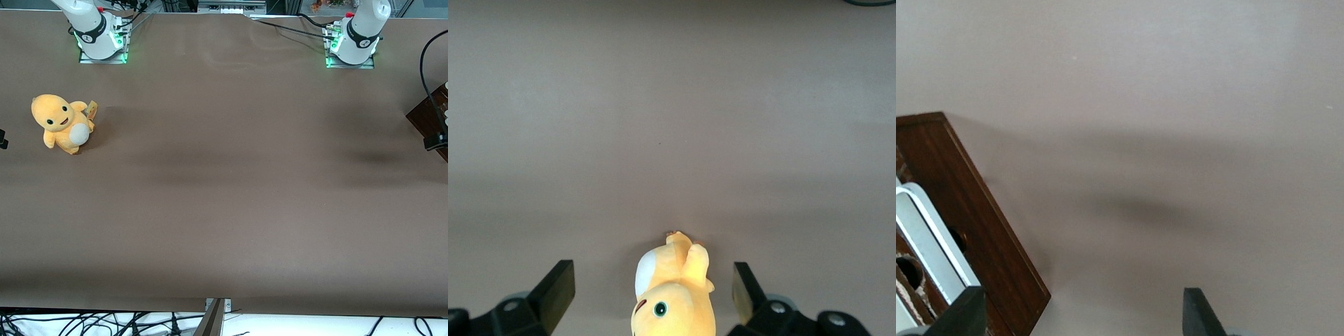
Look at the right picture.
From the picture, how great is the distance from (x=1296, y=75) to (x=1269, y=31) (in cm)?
6.2

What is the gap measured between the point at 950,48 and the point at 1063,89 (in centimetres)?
17.9

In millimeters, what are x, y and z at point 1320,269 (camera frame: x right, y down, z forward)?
(284, 144, 484)

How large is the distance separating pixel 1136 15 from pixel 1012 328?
0.454m

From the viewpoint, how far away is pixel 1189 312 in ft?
0.449

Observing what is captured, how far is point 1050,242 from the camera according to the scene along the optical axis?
21.55 inches

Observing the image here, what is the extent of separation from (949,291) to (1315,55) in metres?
0.514

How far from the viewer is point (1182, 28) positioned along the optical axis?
1.382 ft

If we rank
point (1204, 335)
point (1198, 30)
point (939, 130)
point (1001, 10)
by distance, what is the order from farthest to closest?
1. point (939, 130)
2. point (1001, 10)
3. point (1198, 30)
4. point (1204, 335)

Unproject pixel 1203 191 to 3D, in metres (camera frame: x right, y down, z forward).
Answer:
(0.118, 0.033, 0.479)

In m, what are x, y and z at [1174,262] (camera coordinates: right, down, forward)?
(0.083, 0.145, 0.520)

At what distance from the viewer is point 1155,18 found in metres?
0.423

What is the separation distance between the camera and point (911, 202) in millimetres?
388

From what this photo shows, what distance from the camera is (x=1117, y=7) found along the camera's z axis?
42.6 cm

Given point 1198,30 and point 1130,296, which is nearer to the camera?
point 1198,30

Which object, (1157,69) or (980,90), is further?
(980,90)

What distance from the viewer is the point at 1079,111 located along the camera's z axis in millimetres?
474

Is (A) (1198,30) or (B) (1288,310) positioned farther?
(B) (1288,310)

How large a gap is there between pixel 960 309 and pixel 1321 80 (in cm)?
44.9

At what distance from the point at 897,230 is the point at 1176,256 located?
374mm

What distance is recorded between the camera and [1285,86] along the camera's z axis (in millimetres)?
422

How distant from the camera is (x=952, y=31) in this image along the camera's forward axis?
47.0 centimetres

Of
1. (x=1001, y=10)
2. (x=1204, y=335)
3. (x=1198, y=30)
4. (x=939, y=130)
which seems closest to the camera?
(x=1204, y=335)
